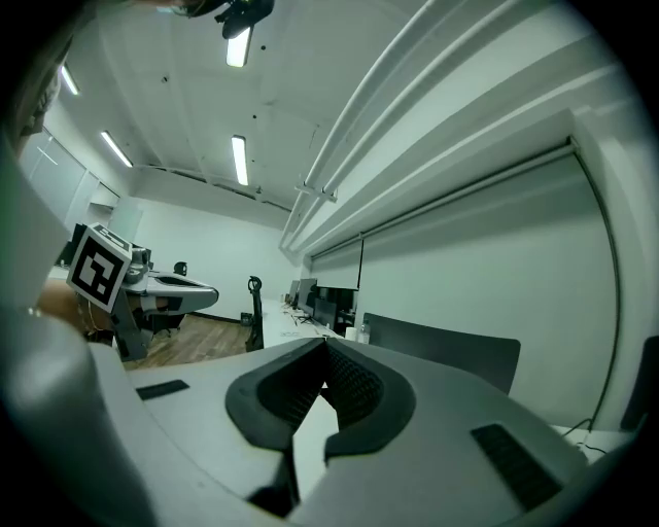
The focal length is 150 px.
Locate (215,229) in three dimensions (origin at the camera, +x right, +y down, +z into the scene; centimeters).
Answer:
(-284.8, -85.0, 340.2)

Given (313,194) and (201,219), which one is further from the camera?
(201,219)

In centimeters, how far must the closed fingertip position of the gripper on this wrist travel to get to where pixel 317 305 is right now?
168.3

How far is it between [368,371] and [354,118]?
3.447ft

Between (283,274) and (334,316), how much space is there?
9.419 ft

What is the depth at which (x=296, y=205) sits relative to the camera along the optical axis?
1776mm

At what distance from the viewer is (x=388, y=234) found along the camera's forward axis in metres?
1.313

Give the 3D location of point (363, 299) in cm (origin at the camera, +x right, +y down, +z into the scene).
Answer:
(35.0, 35.7, 147.2)

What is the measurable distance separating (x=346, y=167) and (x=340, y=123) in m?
0.369

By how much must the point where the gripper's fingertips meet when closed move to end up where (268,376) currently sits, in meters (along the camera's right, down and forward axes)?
(-0.019, -0.003, -0.050)

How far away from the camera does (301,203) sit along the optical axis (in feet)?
5.624

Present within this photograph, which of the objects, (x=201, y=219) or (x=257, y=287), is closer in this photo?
(x=257, y=287)

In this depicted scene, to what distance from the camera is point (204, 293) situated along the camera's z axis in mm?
183

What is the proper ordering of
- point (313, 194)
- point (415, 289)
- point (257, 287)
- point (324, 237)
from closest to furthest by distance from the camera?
1. point (415, 289)
2. point (313, 194)
3. point (257, 287)
4. point (324, 237)

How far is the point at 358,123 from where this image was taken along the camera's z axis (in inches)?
60.35

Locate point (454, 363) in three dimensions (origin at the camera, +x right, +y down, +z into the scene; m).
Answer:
(0.463, 0.372, 0.415)

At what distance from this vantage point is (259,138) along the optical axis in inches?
82.69

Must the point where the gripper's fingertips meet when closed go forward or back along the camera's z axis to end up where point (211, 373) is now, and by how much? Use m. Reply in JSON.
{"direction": "back", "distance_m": 0.057}

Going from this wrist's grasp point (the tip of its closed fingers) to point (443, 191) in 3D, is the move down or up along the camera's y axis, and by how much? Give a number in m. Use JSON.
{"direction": "up", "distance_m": 0.497}

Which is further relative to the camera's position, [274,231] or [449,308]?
[274,231]

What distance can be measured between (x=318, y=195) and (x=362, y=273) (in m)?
0.902

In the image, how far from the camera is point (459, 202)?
736mm

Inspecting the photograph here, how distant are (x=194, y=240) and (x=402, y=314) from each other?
4460mm

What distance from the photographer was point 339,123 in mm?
720

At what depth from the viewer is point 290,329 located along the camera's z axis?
3.990 ft

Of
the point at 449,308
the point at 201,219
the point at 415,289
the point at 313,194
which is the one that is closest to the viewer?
the point at 449,308

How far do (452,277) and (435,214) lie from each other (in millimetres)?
439
